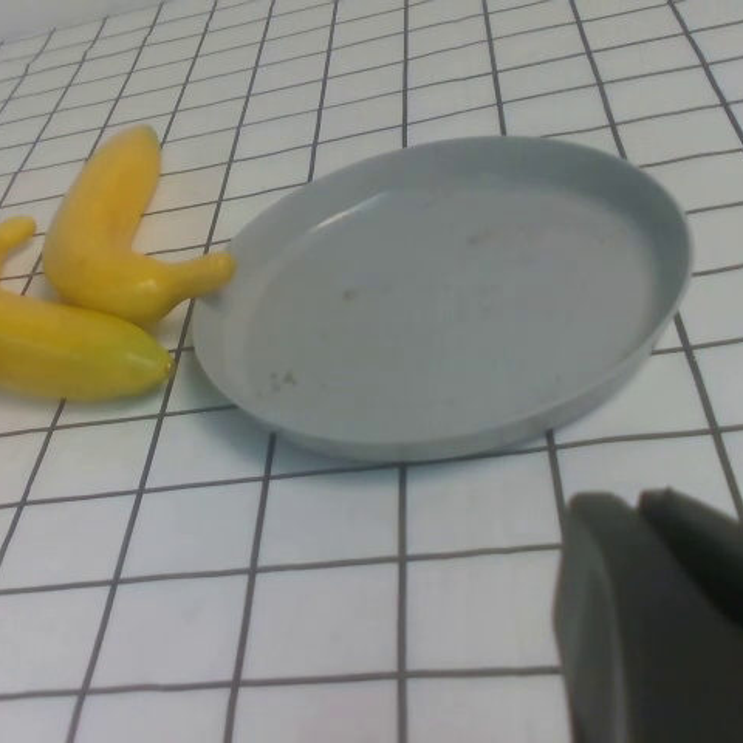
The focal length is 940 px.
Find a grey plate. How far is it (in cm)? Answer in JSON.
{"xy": [451, 296], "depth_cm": 37.6}
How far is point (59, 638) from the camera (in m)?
0.308
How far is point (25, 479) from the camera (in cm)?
37.3
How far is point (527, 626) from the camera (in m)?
0.263
